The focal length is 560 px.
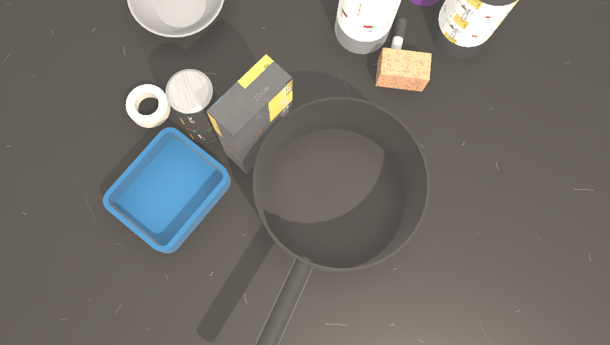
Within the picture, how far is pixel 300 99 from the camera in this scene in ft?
2.529

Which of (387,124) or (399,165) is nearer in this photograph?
(387,124)

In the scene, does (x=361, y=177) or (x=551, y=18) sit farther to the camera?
(x=551, y=18)

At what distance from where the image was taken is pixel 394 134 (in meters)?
0.684

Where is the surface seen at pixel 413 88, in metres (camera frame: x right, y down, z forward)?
(0.148, -0.116, 0.768)

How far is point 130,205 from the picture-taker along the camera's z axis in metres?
0.731

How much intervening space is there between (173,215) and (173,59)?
218 millimetres

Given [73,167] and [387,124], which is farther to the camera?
[73,167]

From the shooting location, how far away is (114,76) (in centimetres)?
77.0

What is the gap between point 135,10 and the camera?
0.759m

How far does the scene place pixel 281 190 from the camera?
73.9cm

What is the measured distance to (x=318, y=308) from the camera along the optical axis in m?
0.713

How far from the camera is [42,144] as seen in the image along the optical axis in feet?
2.452

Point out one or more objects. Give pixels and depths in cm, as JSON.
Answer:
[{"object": "box", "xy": [252, 111], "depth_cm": 56.8}, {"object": "battery", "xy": [398, 34], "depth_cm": 78.0}, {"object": "tray", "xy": [167, 190], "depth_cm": 73.6}]

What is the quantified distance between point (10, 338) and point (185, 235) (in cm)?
24.9

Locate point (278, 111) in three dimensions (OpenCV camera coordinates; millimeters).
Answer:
(-30, -69, 634)

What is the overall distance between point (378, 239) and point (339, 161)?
11.6 centimetres

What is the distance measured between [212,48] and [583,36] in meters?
0.528
